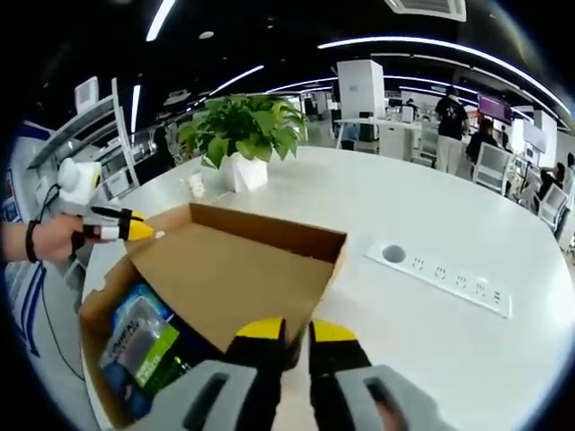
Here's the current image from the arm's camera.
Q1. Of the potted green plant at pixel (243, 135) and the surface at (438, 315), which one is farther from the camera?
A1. potted green plant at pixel (243, 135)

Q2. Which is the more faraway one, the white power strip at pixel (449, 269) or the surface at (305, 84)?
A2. surface at (305, 84)

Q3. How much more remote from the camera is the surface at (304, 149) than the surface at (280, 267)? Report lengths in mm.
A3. 733

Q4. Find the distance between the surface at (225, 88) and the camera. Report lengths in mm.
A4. 4465

